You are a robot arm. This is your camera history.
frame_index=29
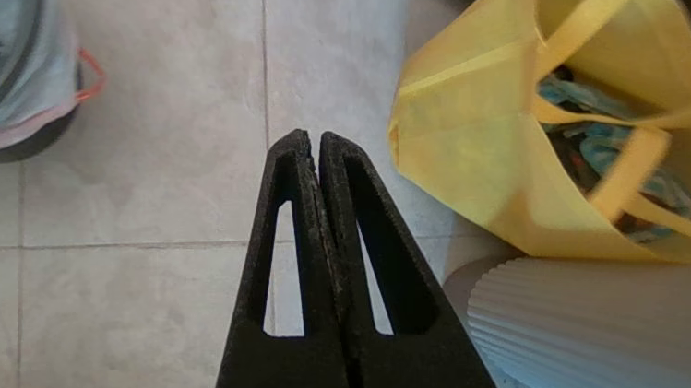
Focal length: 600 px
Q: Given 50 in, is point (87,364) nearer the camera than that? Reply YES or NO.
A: YES
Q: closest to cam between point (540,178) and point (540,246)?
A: point (540,178)
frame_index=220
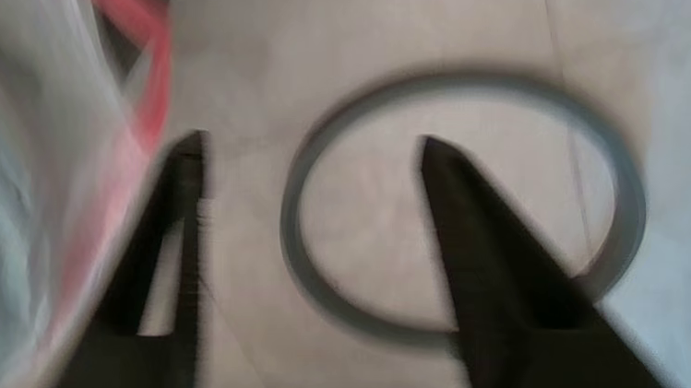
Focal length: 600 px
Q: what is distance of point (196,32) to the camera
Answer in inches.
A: 14.2
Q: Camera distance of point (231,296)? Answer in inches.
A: 19.4
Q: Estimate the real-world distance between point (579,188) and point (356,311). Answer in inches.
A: 7.7
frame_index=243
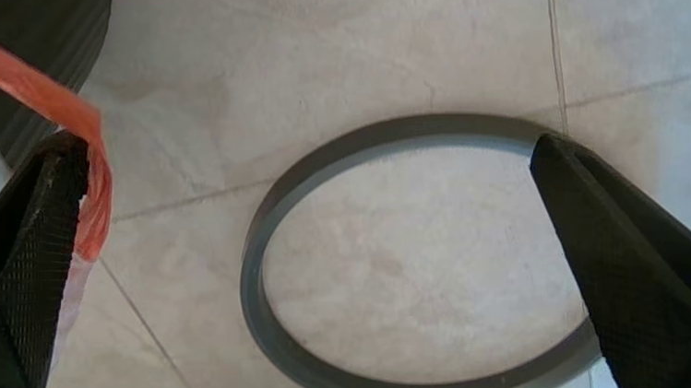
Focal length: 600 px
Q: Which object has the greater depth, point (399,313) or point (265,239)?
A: point (399,313)
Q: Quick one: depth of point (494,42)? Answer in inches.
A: 11.6
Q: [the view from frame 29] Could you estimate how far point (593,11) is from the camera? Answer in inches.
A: 17.5
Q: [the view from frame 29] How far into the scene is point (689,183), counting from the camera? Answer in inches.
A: 22.8
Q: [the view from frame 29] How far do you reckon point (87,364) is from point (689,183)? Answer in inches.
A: 25.8
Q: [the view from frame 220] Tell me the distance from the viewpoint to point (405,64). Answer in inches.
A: 14.6
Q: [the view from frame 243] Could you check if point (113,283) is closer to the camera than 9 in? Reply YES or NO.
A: NO
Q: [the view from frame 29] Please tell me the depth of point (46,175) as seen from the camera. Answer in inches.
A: 26.3
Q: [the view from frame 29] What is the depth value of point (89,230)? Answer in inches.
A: 26.6
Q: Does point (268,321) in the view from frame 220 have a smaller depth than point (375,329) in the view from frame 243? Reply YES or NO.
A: NO
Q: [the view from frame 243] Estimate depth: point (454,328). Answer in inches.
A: 16.7
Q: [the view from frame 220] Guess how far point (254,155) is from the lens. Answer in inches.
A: 16.2
